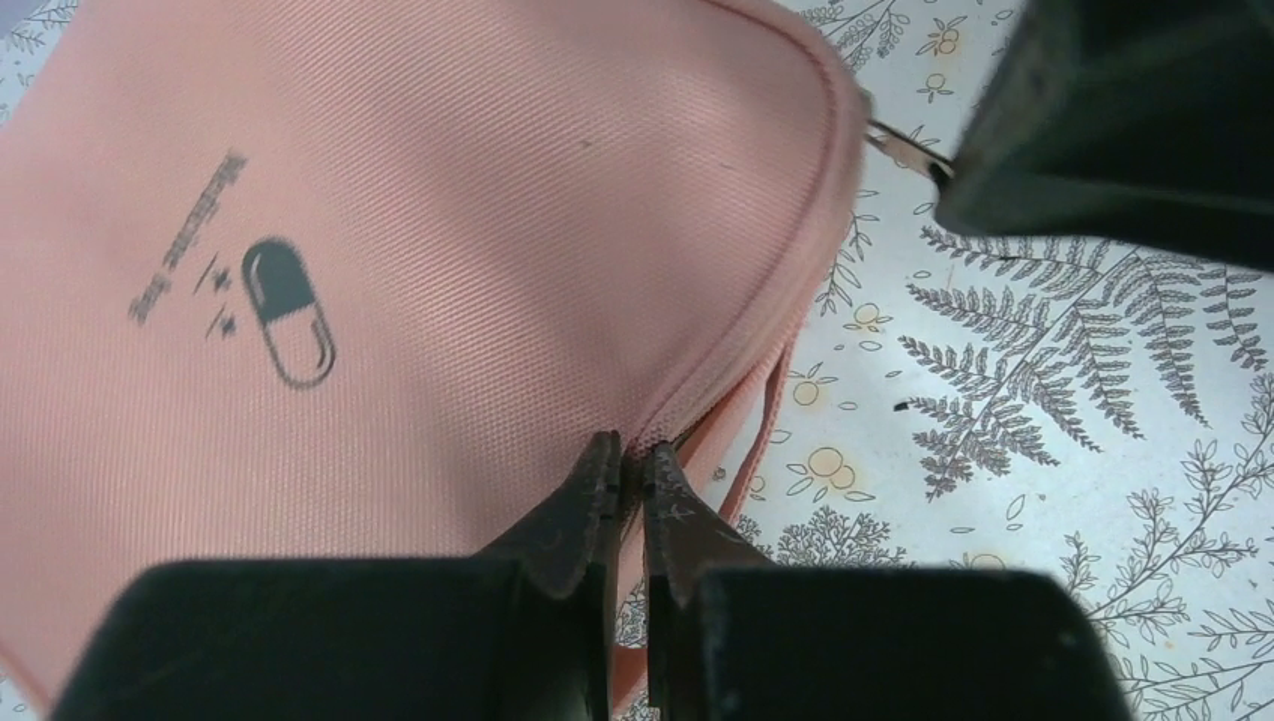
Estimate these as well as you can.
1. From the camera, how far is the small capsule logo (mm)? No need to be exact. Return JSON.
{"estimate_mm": 163}
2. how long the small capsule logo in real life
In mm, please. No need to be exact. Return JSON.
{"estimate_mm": 41}
